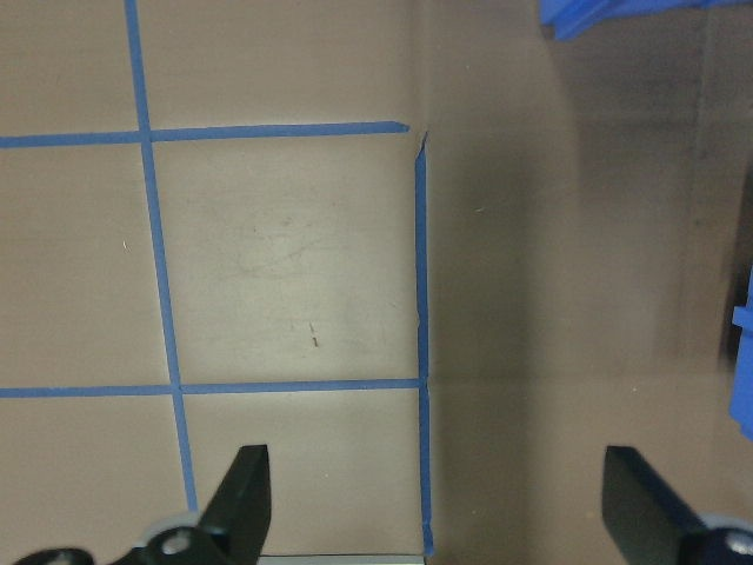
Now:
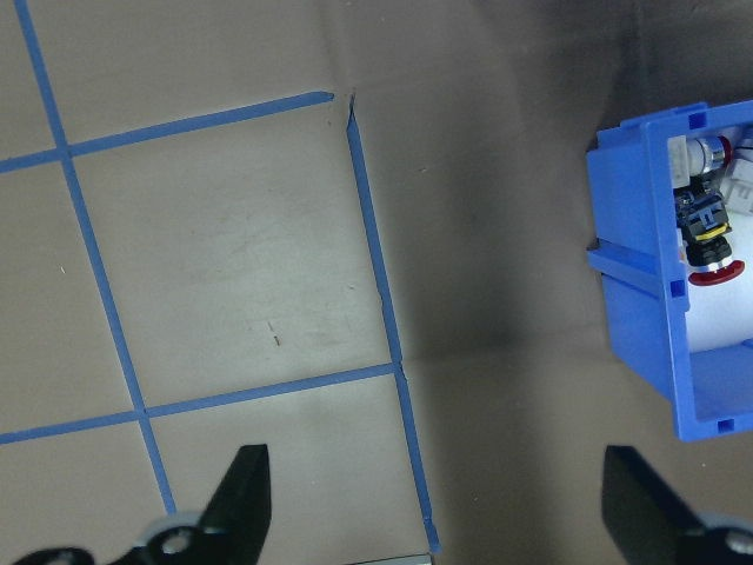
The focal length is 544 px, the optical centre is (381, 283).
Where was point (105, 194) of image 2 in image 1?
[178, 182]
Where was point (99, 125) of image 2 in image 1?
[183, 117]
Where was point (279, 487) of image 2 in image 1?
[293, 475]
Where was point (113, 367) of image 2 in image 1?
[157, 343]
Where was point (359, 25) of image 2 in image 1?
[445, 67]
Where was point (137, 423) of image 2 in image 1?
[170, 396]
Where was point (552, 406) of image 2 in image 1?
[556, 440]
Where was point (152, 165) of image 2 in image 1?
[227, 162]
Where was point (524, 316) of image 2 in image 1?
[546, 355]
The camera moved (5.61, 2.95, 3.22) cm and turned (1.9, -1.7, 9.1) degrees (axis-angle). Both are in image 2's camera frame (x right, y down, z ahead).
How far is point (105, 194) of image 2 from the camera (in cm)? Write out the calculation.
Match in image 1: (178, 182)
Lens distortion: small
Corrected for the turn = (178, 182) rotated by (-1.9, 1.7, -9.1) degrees = (185, 233)
Shift in x = 185 - 105 = 80 px
Pixels from centre = 185 - 381 = -196 px
Depth = (focal length * move right - pixels from centre * move ahead) / shift = (544 * 5.61 - (-196) * 3.22) / 80 = (3051.84 - (-631.12)) / 80 = 3682.96 / 80 = 46.0 cm
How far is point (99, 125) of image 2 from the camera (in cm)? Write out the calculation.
Match in image 1: (183, 117)
Lens distortion: small
Corrected for the turn = (183, 117) rotated by (-1.9, 1.7, -9.1) degrees = (181, 169)
Shift in x = 181 - 99 = 82 px
Pixels from centre = 181 - 381 = -200 px
Depth = (focal length * move right - pixels from centre * move ahead) / shift = (544 * 5.61 - (-200) * 3.22) / 82 = (3051.84 - (-644)) / 82 = 3695.84 / 82 = 45.1 cm
